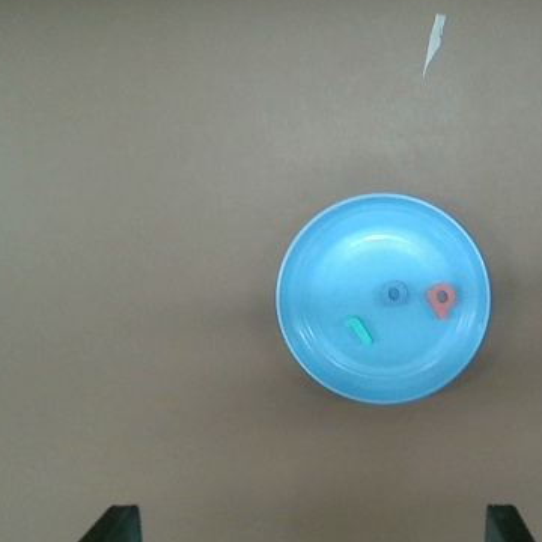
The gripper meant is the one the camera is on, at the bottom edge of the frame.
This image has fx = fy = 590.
how far forward along the approach axis is the blue plate @ x=316, y=268 relative to the finger tips
(in meters) Reply in plain English.
Answer:
0.398 m more.
Is the blue plate @ x=316, y=268 within 0.03 m of the gripper's line of approach? Reply YES or NO.
Answer:
NO.
